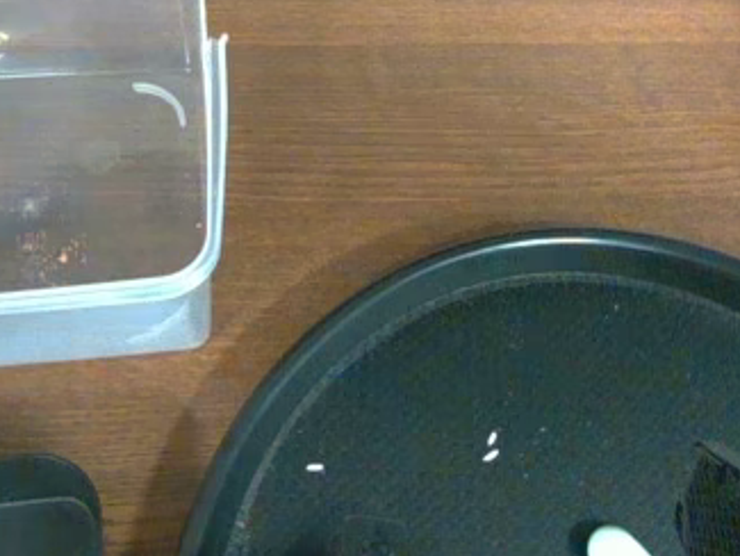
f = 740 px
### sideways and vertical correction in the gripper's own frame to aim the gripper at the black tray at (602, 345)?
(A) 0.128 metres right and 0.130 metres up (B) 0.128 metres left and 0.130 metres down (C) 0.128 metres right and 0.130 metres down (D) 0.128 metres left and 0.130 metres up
C

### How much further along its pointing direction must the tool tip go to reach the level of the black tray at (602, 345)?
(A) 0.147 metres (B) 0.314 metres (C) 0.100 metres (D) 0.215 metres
D

